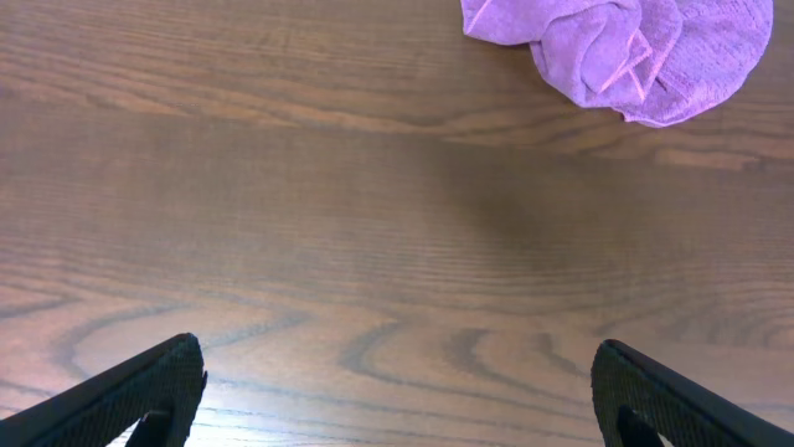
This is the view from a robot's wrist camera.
Is the purple cloth seen at (649, 57) leftwards compared to the claw? Format: JSON Answer: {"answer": false}
how far in front of the tool tip is the purple cloth seen at (649, 57), along the approach
Report lengths in meters. Format: JSON Answer: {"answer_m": 0.364}
